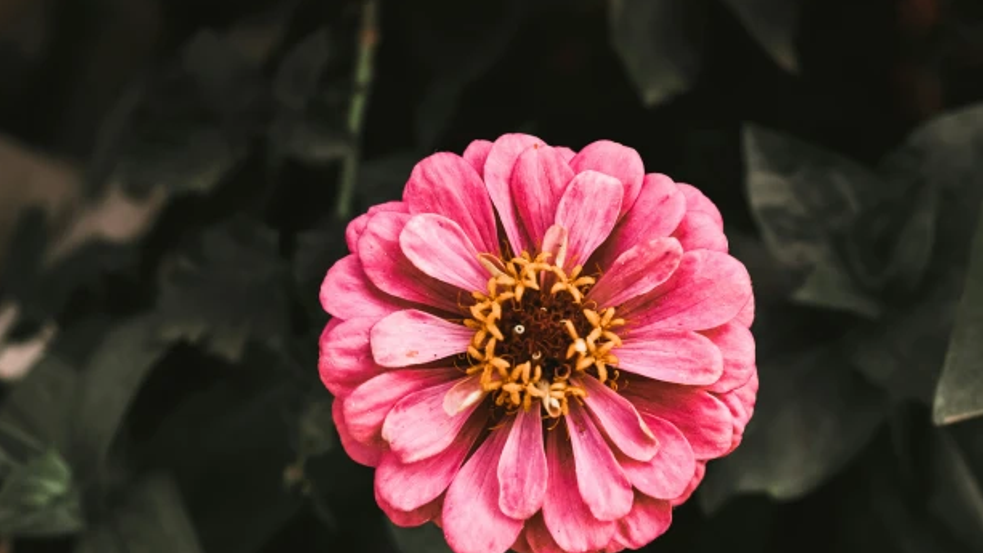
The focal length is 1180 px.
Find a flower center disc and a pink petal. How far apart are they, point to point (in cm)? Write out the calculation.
Flower center disc: pixel (538, 334), depth ≈ 17.3 cm
Pink petal: pixel (478, 507), depth ≈ 16.1 cm
Difference across the image ≈ 2.5 cm
Depth difference = 17.3 − 16.1 = 1.2 cm
Distance = √(difference across the image² + depth difference²) = √(2.5² + 1.2²) = 2.8 cm
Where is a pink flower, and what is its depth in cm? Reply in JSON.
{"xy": [538, 350], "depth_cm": 17.3}
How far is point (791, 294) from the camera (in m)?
0.219
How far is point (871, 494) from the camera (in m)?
0.248
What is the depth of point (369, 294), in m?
0.166
